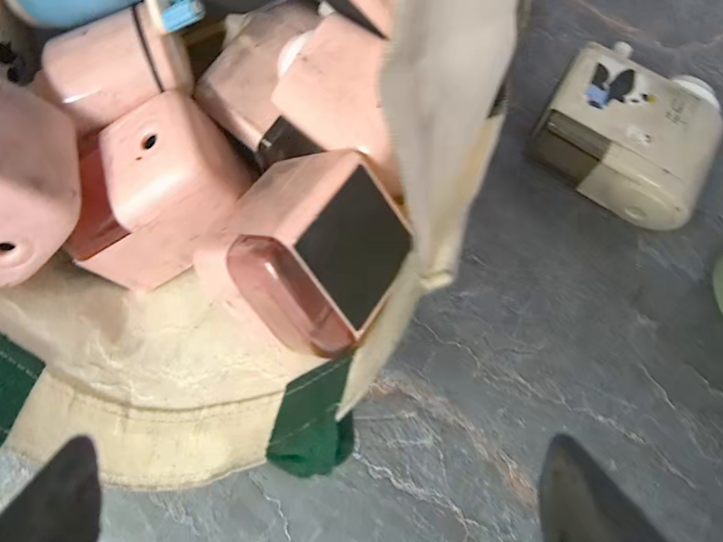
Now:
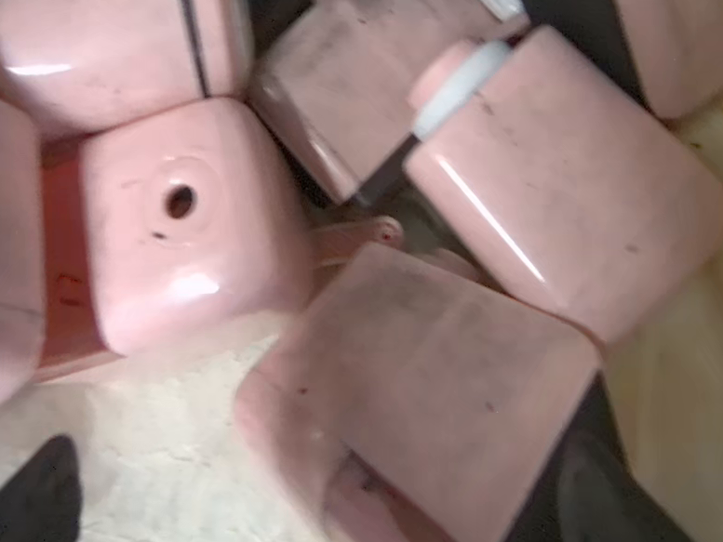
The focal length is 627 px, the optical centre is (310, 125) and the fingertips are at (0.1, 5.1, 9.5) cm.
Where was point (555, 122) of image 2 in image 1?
[337, 55]
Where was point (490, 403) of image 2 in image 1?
[307, 190]
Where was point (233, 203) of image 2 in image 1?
[175, 135]
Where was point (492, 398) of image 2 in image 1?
[308, 188]
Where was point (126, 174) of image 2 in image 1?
[121, 136]
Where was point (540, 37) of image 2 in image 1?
[328, 18]
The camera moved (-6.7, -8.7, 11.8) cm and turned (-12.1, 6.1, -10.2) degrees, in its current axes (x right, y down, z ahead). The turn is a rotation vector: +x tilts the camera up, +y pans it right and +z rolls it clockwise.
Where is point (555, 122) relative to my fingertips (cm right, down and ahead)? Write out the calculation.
Match in image 1: (337, 55)
Lens distortion: small
With the camera's turn undone = (337, 55) rotated by (12.1, -6.1, 10.2) degrees = (295, -84)
Disparity in x = 295 - 555 = -260 px
Pixels from centre = 295 - 310 = -15 px
Depth = (focal length · move right - pixels from centre · move ahead) / disparity = (627 · (-6.7) - (-15) · 11.8) / (-260) = (-4200.9 - (-177)) / (-260) = -4023.9 / (-260) = 15.5 cm
Right of the camera = (x - centre x) · depth / focal length = (555 - 310) · 15.5 / 627 = 6.1 cm
Down from the camera = (y - centre y) · depth / focal length = (122 - 125) · 15.5 / 627 = -0.1 cm
From the fingertips = (right, down, depth) - fingertips = (6.1, -0.1, 15.5) - (0.1, 5.1, 9.5) = (6.0, -5.2, 6.0) cm
If I closed now, would that point be between the fingertips? no
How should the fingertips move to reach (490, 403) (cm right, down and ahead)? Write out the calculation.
Match in image 1: (307, 190)
Lens distortion: small
With the camera's turn undone = (307, 190) rotated by (12.1, -6.1, 10.2) degrees = (240, 50)
Disparity in y = 50 - 403 = -353 px
Pixels from centre = 50 - 125 = -75 px
Depth = (focal length · move down - pixels from centre · move ahead) / disparity = (627 · (-8.7) - (-75) · 11.8) / (-353) = (-5454.9 - (-885)) / (-353) = -4569.9 / (-353) = 12.9 cm
Right of the camera ≈ 3.7 cm
Down from the camera ≈ 5.4 cm
From the fingertips = (right, down, depth) - fingertips = (3.7, 5.4, 12.9) - (0.1, 5.1, 9.5) = (3.6, 0.3, 3.4) cm
If I closed now, would that point be between the fingertips? no
